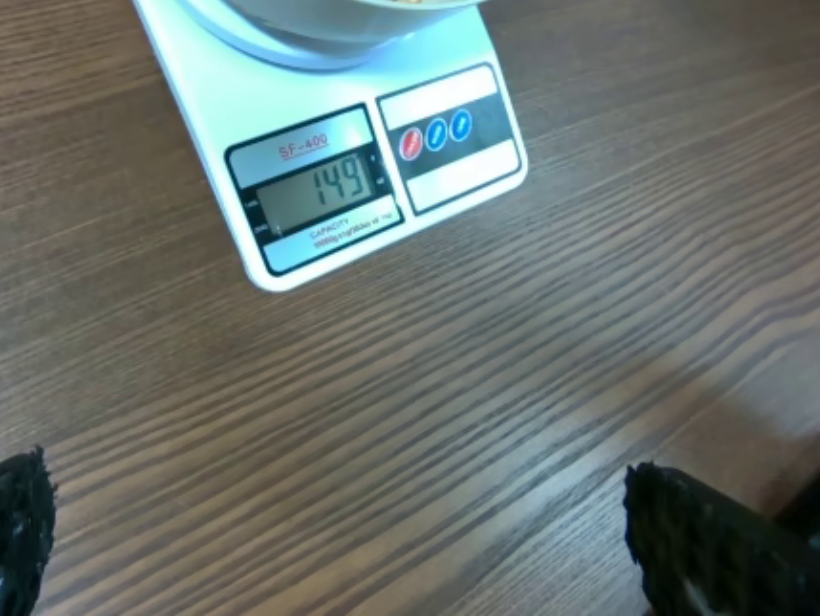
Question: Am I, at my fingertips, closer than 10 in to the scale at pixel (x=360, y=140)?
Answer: Yes

